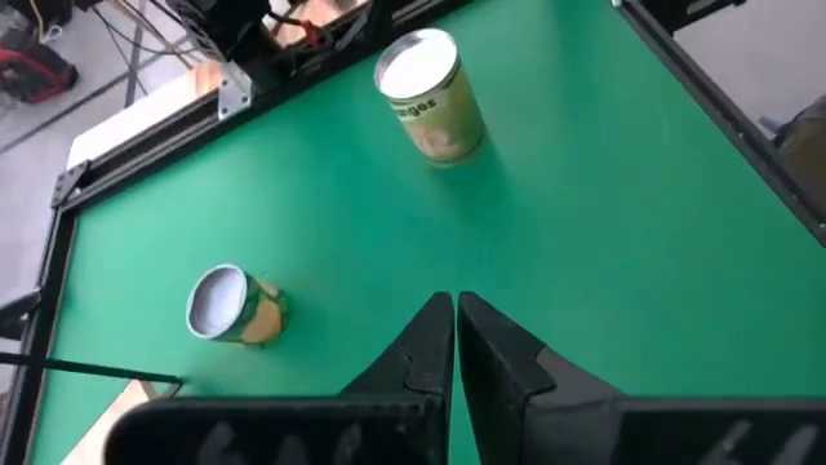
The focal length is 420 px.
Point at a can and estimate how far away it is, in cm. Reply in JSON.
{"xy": [420, 78], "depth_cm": 30.7}
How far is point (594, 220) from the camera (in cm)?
31.8
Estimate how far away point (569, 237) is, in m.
0.32
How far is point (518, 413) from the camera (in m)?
0.06
